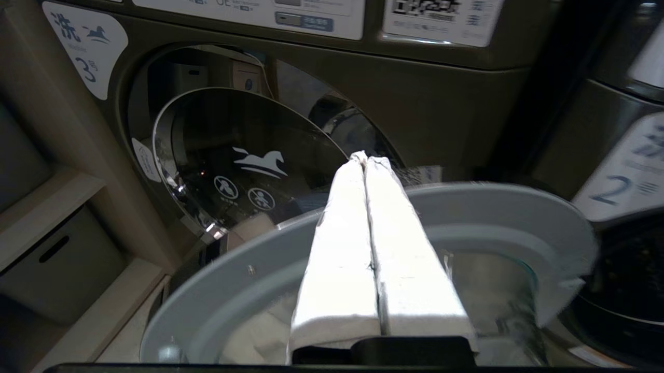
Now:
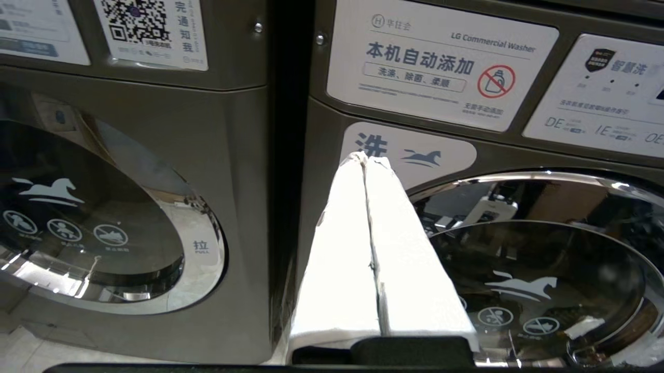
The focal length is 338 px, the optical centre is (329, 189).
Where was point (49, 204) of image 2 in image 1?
[256, 174]
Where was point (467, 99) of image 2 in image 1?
out of view
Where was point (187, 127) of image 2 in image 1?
[431, 108]
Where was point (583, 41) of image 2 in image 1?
out of view
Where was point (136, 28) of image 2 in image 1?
[423, 0]
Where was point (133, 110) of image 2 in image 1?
[380, 88]
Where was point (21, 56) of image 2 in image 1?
[292, 33]
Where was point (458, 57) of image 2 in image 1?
out of view
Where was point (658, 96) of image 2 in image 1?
out of view
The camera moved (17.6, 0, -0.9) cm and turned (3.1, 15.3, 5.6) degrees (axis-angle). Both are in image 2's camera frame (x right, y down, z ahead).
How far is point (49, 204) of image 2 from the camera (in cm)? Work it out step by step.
Same point in image 1: (256, 174)
Lens distortion: small
Corrected for the turn = (256, 174) rotated by (-3.1, -15.3, -5.6) degrees = (153, 204)
Disparity in x = 153 - 49 = 104 px
Pixels from centre = 153 - 329 = -176 px
Depth = (focal length * move right - pixels from centre * move ahead) / disparity = (338 * 17.6 - (-176) * (-0.9)) / 104 = (5948.8 - 158.4) / 104 = 5790.4 / 104 = 55.7 cm
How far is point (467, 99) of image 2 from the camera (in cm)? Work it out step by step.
Same point in image 1: out of view, so can't triangulate
Depth by eye ≈ 33.8 cm
